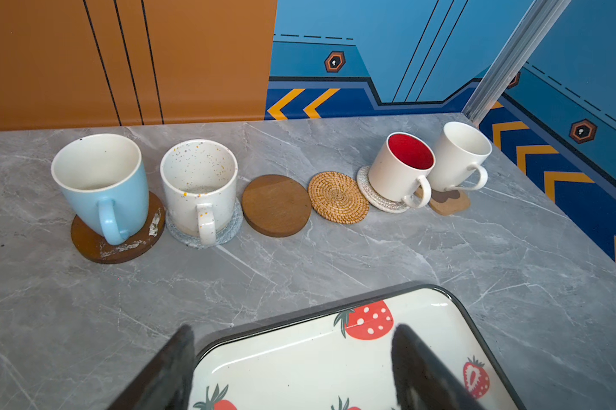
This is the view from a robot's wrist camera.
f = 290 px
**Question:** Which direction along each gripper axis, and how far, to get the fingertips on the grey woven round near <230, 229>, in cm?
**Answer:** Left by 8.8 cm, down by 15.8 cm, forward by 27.6 cm

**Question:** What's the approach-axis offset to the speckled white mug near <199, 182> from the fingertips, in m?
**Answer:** 0.302 m

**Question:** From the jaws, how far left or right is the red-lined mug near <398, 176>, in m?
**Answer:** Right by 0.169 m

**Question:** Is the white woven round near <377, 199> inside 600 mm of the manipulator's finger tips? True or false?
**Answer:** True

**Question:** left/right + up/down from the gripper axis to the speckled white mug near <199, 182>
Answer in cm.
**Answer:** Left by 13.0 cm, down by 9.9 cm

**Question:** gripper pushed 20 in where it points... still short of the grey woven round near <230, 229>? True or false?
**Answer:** False

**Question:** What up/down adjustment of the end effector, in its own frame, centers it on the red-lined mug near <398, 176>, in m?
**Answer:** Down by 0.114 m

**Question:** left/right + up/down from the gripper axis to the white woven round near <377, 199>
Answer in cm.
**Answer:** Right by 14.6 cm, down by 16.4 cm

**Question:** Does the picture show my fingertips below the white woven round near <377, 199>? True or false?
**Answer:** True

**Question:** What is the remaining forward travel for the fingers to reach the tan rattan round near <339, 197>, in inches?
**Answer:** 14.2 in

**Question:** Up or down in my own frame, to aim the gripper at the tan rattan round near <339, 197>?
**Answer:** Down

